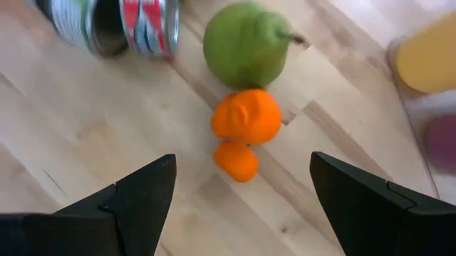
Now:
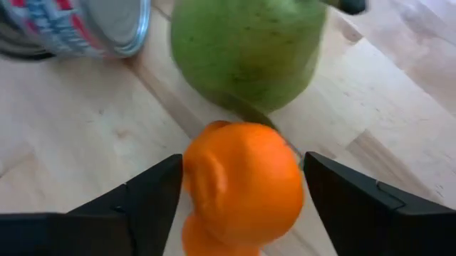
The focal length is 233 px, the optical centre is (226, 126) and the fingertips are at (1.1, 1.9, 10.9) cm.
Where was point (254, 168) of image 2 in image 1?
[261, 106]
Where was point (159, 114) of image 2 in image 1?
[190, 95]
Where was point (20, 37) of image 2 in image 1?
[110, 40]
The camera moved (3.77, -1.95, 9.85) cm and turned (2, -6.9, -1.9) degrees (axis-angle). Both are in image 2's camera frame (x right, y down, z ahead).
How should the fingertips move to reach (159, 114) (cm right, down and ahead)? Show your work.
Match in image 1: (190, 95)
Lens distortion: small
With the camera's turn undone = (190, 95) rotated by (-2, 6.9, 1.9) degrees = (219, 103)
Shift in x = 219 - 159 = 60 px
Pixels from centre = 219 - 226 = -7 px
Depth = (focal length · move right - pixels from centre · move ahead) / shift = (233 · 3.77 - (-7) · 9.85) / 60 = (878.41 - (-68.95)) / 60 = 947.36 / 60 = 15.8 cm
Right of the camera = (x - centre x) · depth / focal length = (159 - 226) · 15.8 / 233 = -4.5 cm
Down from the camera = (y - centre y) · depth / focal length = (114 - 126) · 15.8 / 233 = -0.8 cm
From the fingertips = (right, down, depth) - fingertips = (-4.5, -0.8, 15.8) - (1.1, 1.9, 10.9) = (-5.6, -2.7, 4.9) cm
Between the fingers? no
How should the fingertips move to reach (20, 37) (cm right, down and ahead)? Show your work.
Match in image 1: (110, 40)
Lens distortion: small
With the camera's turn undone = (110, 40) rotated by (-2, 6.9, 1.9) degrees = (147, 50)
Shift in x = 147 - 20 = 127 px
Pixels from centre = 147 - 226 = -79 px
Depth = (focal length · move right - pixels from centre · move ahead) / shift = (233 · 3.77 - (-79) · 9.85) / 127 = (878.41 - (-778.15)) / 127 = 1656.56 / 127 = 13.0 cm
Right of the camera ≈ -11.7 cm
Down from the camera ≈ -5.1 cm
From the fingertips = (right, down, depth) - fingertips = (-11.7, -5.1, 13.0) - (1.1, 1.9, 10.9) = (-12.8, -7.0, 2.1) cm
Between the fingers? no
